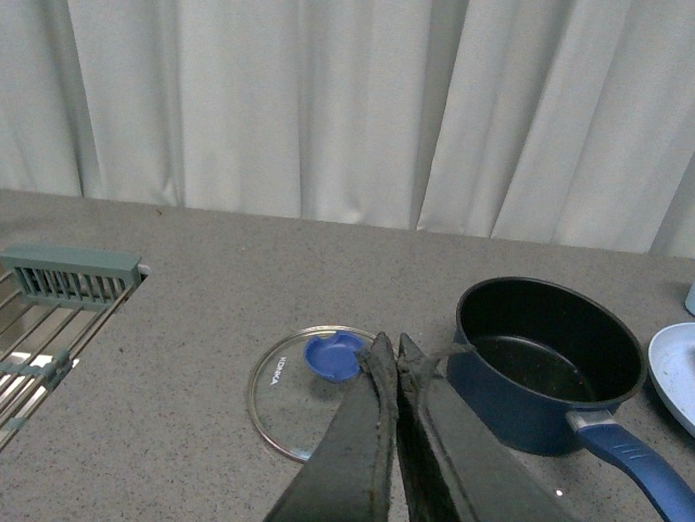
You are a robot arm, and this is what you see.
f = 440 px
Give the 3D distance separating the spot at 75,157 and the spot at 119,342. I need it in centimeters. Around 43.6 centimeters.
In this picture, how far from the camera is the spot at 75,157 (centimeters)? Around 74.4 centimeters.
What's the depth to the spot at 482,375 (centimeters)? Around 38.0 centimeters.
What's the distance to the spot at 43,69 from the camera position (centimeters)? Around 65.0 centimeters.
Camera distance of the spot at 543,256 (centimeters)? Around 69.7 centimeters.
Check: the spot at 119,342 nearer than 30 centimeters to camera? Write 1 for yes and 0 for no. 0
